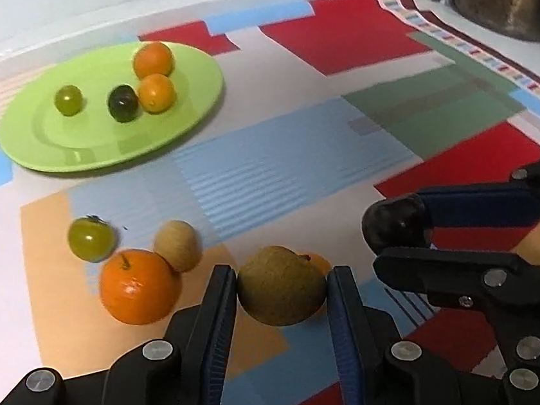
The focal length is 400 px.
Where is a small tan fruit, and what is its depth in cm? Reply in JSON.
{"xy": [178, 245], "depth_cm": 20.5}
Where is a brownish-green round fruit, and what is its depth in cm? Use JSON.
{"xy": [281, 285], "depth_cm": 11.1}
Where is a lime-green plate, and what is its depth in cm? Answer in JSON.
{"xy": [61, 146], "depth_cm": 29.3}
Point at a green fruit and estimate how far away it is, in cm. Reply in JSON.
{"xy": [91, 237], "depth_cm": 20.8}
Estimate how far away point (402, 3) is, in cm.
57.1
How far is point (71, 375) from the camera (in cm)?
16.4
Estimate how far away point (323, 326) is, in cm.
19.4
